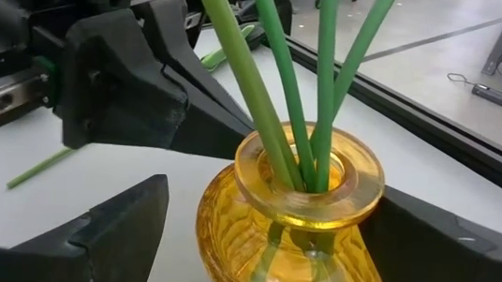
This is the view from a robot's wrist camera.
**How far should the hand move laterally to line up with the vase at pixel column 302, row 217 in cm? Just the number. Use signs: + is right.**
0.8

